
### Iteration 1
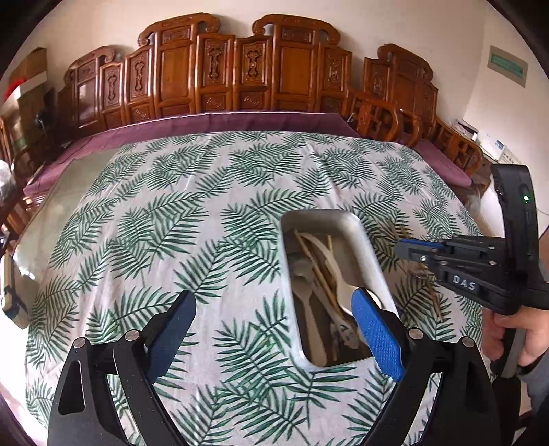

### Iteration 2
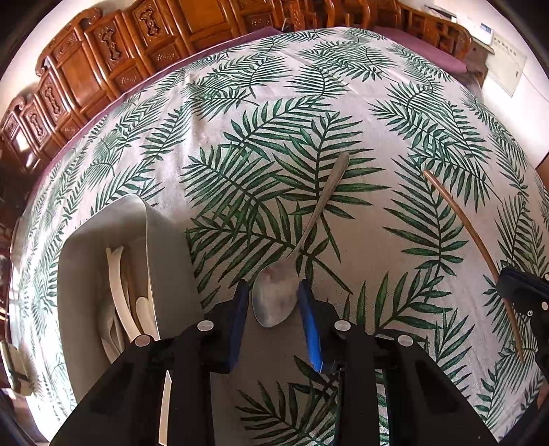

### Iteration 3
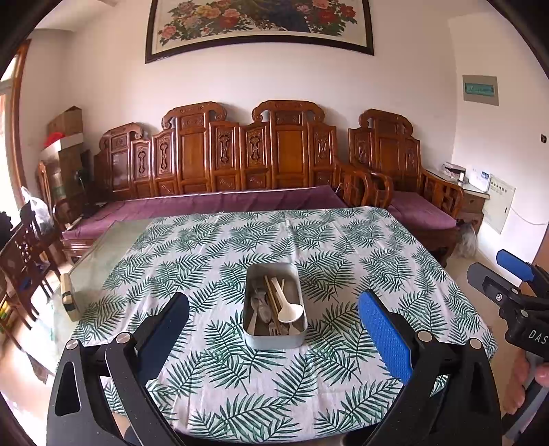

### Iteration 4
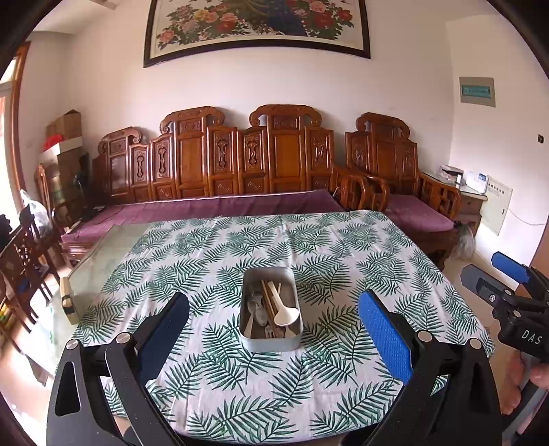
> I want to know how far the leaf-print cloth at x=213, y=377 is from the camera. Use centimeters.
31.5
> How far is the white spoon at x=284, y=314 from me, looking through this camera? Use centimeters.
43.3
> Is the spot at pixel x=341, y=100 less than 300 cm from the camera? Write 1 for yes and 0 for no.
1
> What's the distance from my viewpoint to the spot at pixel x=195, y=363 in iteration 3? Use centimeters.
33.2
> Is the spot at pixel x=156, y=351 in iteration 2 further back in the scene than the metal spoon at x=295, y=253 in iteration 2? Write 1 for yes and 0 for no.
0
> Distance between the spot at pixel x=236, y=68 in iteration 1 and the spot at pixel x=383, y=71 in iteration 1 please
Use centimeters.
93.9
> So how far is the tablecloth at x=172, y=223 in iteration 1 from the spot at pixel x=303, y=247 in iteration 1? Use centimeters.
22.2
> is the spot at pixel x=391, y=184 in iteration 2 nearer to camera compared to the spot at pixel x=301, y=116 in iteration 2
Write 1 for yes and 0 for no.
1
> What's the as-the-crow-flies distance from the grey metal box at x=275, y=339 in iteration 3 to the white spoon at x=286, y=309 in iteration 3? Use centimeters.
9.5
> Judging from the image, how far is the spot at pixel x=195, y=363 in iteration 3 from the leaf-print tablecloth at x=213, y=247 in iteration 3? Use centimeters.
40.2
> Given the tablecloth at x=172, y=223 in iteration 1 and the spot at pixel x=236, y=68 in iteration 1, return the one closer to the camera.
tablecloth at x=172, y=223 in iteration 1
